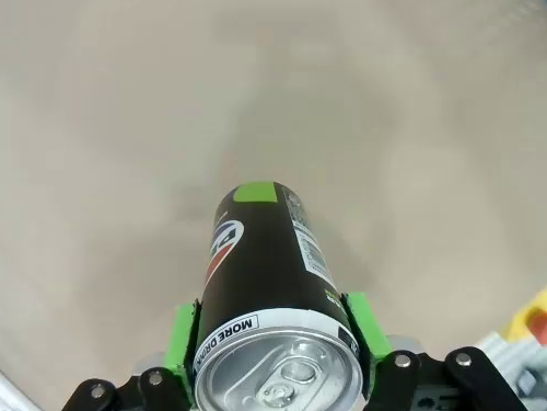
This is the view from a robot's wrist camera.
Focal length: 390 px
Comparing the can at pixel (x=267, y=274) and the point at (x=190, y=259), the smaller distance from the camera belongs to the can at pixel (x=267, y=274).
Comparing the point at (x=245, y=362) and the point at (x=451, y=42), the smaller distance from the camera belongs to the point at (x=245, y=362).
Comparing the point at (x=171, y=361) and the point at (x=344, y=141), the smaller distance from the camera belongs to the point at (x=171, y=361).
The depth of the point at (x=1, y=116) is 249 mm.
